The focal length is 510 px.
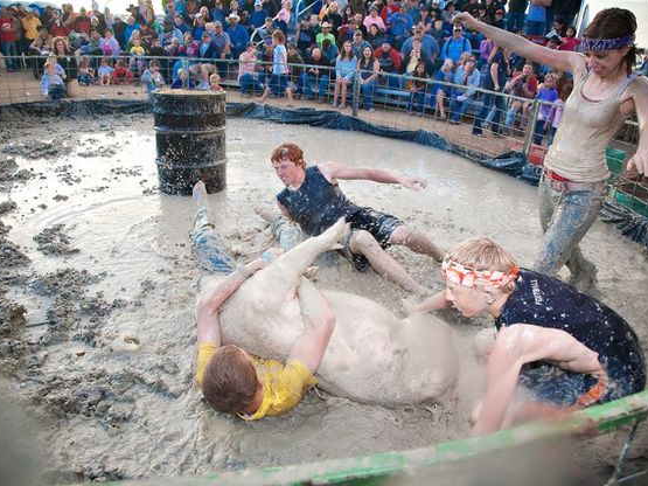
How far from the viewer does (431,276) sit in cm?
463

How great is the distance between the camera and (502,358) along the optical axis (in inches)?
82.6

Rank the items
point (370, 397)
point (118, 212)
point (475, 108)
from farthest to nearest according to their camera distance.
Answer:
point (475, 108)
point (118, 212)
point (370, 397)

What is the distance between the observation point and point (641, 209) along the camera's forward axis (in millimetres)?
6459

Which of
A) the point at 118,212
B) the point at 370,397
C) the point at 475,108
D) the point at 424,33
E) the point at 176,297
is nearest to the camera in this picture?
the point at 370,397

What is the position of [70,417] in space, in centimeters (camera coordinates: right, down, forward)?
(-145, 100, 288)

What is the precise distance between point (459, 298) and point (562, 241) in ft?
5.76

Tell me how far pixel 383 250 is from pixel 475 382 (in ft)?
4.71

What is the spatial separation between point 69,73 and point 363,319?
12.5 metres

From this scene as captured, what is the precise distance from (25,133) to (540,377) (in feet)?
30.9

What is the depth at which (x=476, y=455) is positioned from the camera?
1.24m

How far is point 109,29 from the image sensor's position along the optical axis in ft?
47.4

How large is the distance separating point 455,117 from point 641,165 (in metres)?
8.76

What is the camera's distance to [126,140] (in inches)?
358

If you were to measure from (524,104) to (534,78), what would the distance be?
0.64 metres

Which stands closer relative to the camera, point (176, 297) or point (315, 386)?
point (315, 386)

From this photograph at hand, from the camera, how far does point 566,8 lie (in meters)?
11.9

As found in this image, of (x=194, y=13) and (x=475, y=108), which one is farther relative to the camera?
(x=194, y=13)

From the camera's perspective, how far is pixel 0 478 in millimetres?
2457

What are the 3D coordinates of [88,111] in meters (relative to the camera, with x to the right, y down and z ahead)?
(-5.10, -2.84, 10.91)

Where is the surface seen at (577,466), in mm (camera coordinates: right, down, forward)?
(1266, 1119, 2595)

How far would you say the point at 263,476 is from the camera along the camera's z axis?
1.12 m

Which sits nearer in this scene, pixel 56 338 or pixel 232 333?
pixel 232 333
